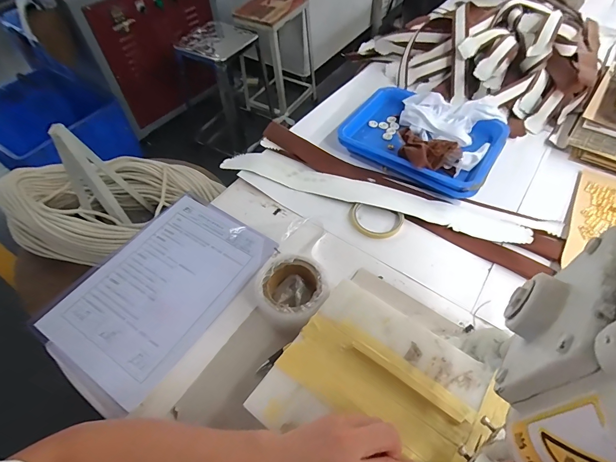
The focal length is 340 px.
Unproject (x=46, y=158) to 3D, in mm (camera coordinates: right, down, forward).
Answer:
(-964, -267, 1253)

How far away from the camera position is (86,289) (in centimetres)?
50.8

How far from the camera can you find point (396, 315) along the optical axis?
1.394 feet

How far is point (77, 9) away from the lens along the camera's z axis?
46.21 inches

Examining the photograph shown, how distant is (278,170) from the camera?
644mm

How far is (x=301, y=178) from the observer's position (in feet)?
2.103

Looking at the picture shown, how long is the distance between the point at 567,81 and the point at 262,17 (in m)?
1.193

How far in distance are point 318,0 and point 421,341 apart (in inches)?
66.69

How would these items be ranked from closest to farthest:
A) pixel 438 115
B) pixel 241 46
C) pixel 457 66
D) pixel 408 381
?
1. pixel 408 381
2. pixel 438 115
3. pixel 457 66
4. pixel 241 46

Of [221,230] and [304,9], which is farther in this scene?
[304,9]

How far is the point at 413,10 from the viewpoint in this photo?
1149mm

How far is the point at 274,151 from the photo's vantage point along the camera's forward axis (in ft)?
2.179

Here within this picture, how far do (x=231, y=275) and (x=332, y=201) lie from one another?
0.219m

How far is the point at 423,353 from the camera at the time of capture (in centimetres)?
39.8

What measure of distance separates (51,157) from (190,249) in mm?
1090

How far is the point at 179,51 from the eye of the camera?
142.6 centimetres

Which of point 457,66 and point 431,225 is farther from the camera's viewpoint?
point 457,66

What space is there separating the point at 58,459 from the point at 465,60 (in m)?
0.935

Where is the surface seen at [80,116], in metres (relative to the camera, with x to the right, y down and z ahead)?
(-0.830, -0.418, 1.239)

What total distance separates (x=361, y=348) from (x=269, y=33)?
1401mm

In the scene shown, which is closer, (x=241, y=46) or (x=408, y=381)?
(x=408, y=381)

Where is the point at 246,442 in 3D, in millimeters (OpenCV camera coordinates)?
(-56, 192, 309)

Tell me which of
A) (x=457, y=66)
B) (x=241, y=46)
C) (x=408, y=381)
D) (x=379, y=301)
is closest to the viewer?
(x=408, y=381)
